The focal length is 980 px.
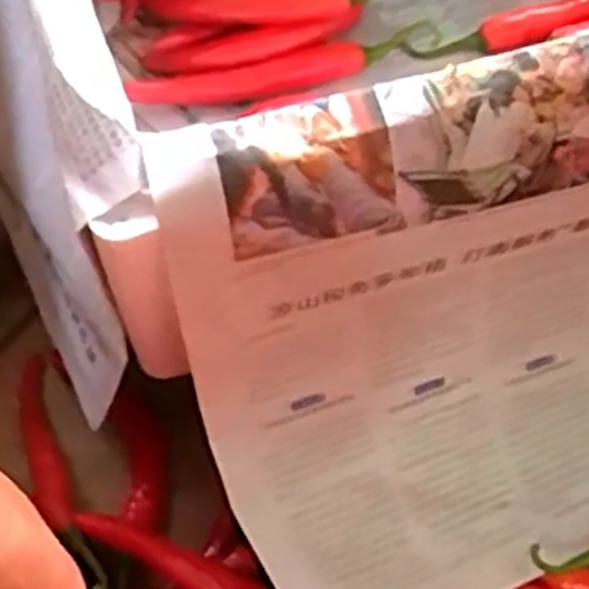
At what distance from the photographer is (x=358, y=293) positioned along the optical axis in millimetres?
409

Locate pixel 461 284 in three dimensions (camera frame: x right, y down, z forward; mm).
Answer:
(72, -5, 425)

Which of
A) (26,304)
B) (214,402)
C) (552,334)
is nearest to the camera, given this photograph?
(214,402)

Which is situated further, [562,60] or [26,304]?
[26,304]

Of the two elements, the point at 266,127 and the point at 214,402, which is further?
the point at 214,402

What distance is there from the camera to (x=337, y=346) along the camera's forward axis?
430 millimetres

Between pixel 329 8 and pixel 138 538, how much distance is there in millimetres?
281

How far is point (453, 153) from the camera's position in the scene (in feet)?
1.196

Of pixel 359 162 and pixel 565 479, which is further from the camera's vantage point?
pixel 565 479

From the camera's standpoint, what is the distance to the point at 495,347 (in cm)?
46.5

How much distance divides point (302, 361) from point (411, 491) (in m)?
0.087

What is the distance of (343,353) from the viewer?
43.4cm

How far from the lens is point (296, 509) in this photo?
44.5cm

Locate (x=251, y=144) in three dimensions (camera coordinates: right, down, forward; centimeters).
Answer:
(-1.5, -5.5, 35.1)

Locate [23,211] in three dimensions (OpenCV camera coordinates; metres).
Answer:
(-0.145, -0.044, 0.515)

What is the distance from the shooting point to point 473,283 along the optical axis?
1.403 feet

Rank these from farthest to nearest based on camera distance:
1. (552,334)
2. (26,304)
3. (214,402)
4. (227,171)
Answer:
(26,304)
(552,334)
(214,402)
(227,171)

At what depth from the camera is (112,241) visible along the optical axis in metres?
0.353

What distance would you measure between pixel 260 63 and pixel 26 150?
0.427 ft

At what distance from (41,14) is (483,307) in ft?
0.751

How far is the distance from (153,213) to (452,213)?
0.116m

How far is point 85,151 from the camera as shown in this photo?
1.162 ft

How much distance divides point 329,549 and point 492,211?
16.8 cm
